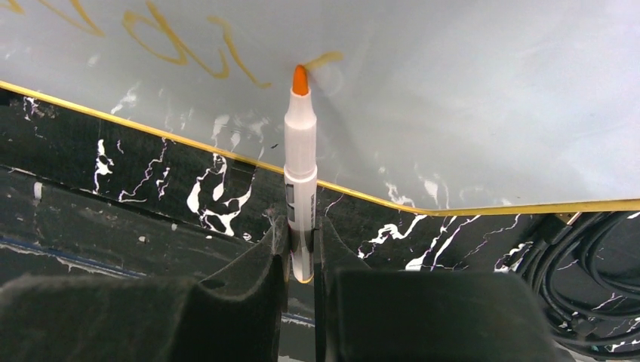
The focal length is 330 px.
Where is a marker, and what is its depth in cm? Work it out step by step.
Location: (300, 169)
Opposite edges: (284, 173), (316, 173)
Size in pixels = 316 − 284 = 32 px
Real size ≈ 1.0 cm
Distance from the camera = focal length × real size / size in pixels = 330 × 1.0 / 32 = 10.3 cm
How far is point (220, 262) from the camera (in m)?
0.268
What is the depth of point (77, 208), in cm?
24.0
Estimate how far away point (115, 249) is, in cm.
25.8
